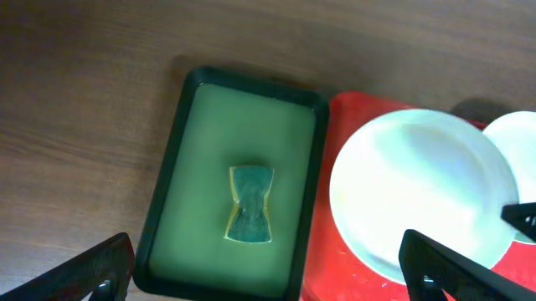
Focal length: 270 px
<question>Could you tell me the side and height adjustment to line the gripper up with the red tray seen at [323, 251]? Roughly is fine. Write numbers in words.</question>
<answer>Seven centimetres to the right; twenty centimetres down</answer>
<question>Estimate depth: the gripped plate seen at [419, 193]. Roughly is fine. Write numbers in words.</question>
<answer>Twenty-nine centimetres</answer>
<question>How far laterally do the gripper fingers have to travel to be aligned with the green tray seen at [163, 201]? Roughly is fine. Write numbers in words.</question>
<answer>Thirteen centimetres to the left</answer>
<question>Depth of the red tray seen at [323, 251] from the viewer? Roughly is fine. Write numbers in words.</question>
<answer>Thirty-five centimetres</answer>
